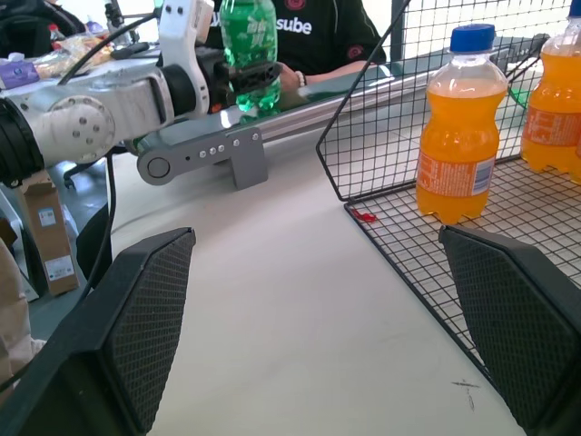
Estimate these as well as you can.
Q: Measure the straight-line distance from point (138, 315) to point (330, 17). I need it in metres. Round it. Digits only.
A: 1.04
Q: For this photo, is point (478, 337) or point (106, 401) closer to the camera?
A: point (106, 401)
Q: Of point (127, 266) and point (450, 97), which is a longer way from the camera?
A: point (450, 97)
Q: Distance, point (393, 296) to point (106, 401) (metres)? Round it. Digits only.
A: 0.24
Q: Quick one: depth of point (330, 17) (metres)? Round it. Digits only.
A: 0.94
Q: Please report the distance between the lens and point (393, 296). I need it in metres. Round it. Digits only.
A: 0.27
